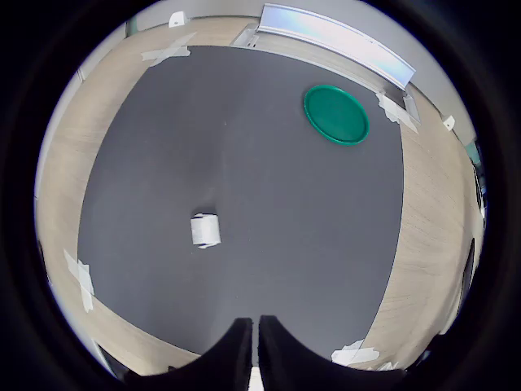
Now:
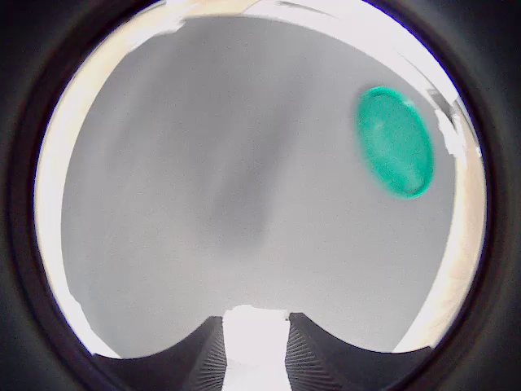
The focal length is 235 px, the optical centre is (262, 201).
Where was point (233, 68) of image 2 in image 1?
[232, 81]
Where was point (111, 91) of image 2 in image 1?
[144, 91]
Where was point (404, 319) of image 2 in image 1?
[378, 244]
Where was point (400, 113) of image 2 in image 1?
[337, 99]
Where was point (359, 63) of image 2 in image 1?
[309, 72]
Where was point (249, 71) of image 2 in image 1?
[241, 82]
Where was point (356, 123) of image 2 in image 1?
[304, 107]
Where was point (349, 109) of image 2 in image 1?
[300, 100]
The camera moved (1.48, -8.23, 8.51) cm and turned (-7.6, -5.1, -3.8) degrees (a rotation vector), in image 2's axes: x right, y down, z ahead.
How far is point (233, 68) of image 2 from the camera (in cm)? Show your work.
In image 1: (232, 81)
Lens distortion: too large to triangulate
Depth by eye ≈ 12.9 cm
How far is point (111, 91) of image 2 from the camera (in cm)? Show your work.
In image 1: (144, 91)
Lens distortion: too large to triangulate
Depth by eye ≈ 12.7 cm
